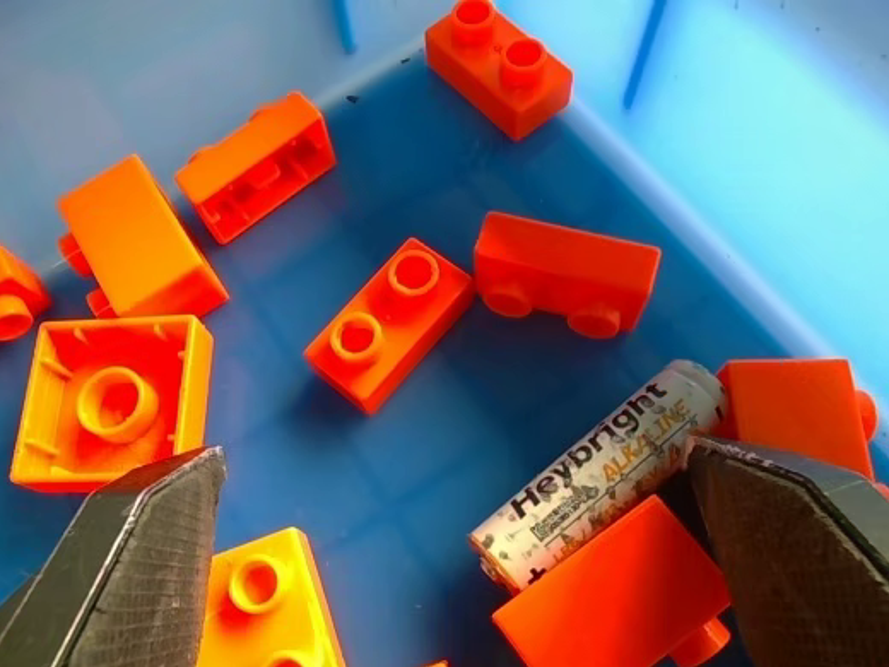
(1) So how long's the battery? I need it in cm. Number only.
Solution: 5
